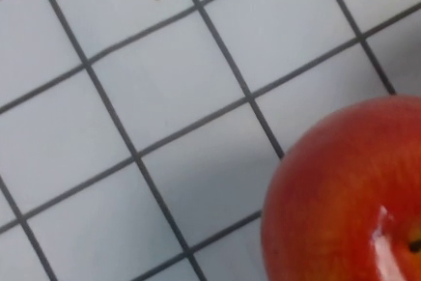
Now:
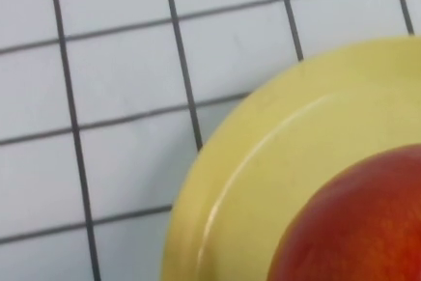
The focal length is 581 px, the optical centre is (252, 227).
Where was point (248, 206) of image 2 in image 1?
out of view
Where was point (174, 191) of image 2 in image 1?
out of view
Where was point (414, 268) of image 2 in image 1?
moved
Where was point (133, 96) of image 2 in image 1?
out of view
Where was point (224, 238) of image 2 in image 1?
out of view
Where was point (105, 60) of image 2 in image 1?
out of view
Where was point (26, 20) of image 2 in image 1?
out of view
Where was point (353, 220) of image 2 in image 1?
moved
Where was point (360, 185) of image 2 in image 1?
moved
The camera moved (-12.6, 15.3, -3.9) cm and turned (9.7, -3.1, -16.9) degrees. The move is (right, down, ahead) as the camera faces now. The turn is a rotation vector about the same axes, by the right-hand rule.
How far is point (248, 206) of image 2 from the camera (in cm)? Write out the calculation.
In image 1: out of view, so can't triangulate
Depth by eye: about 22.6 cm
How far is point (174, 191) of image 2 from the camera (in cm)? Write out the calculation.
In image 1: out of view, so can't triangulate
Depth by eye: about 23.1 cm
